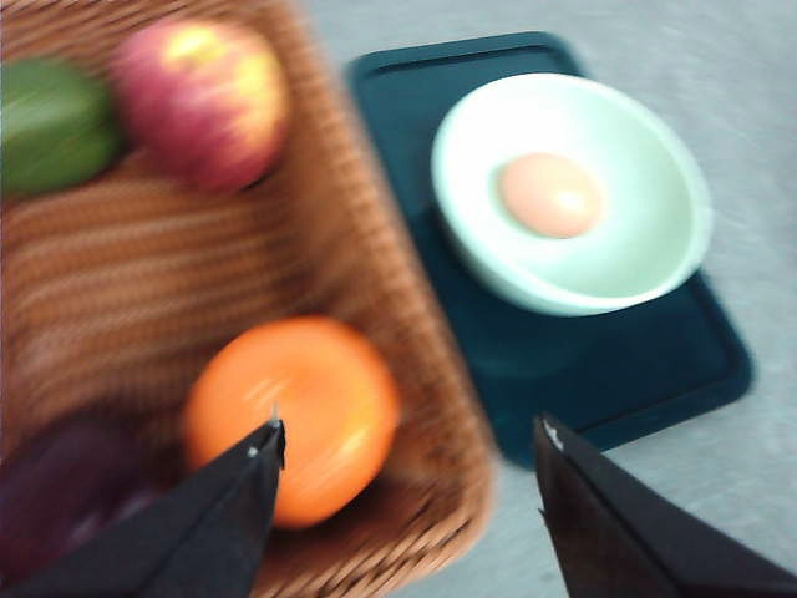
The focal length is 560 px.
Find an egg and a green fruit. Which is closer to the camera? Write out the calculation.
Egg: at (552, 196), depth ≈ 34.0 cm
Green fruit: at (62, 131), depth ≈ 25.1 cm
Compare the depths: 25.1 < 34.0
Answer: green fruit
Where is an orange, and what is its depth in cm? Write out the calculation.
Pixel: (311, 364)
Edge pixels: (215, 356), (378, 471)
Apparent span = √((378 − 215)² + (471 − 356)²) = 199 px
True span ≈ 7.5 cm
Depth = focal length × true span / apparent span = 560 × 7.5 / 199 = 21.1 cm
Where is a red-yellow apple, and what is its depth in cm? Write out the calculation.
Pixel: (201, 84)
Edge pixels: (120, 105), (288, 105)
Apparent span = 288 − 120 = 168 px
True span ≈ 7.4 cm
Depth = focal length × true span / apparent span = 560 × 7.4 / 168 = 24.7 cm
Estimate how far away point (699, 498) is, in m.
0.29
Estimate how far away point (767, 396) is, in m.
0.32
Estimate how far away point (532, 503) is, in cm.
27.4
